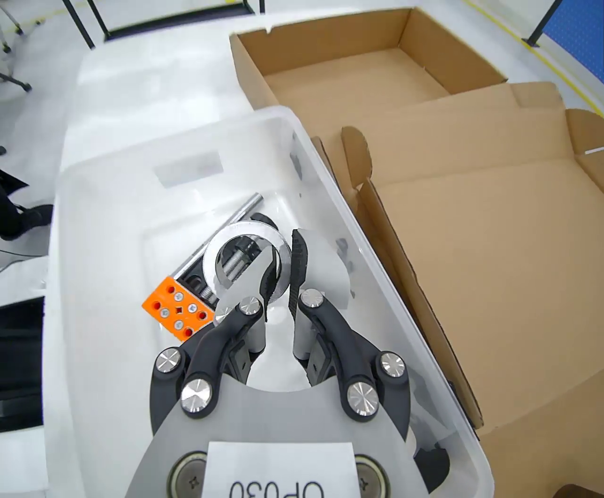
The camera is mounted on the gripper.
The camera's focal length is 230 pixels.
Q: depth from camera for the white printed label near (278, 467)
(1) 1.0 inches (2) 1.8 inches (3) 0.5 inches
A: (2)
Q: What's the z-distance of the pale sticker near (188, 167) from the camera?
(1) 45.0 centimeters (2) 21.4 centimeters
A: (2)
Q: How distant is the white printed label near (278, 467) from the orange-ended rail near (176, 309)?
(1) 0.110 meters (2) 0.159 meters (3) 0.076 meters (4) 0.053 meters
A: (2)
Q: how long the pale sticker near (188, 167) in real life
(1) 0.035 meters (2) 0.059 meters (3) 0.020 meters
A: (2)
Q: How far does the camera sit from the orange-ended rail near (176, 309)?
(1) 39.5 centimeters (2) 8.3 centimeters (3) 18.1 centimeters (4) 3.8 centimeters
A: (3)
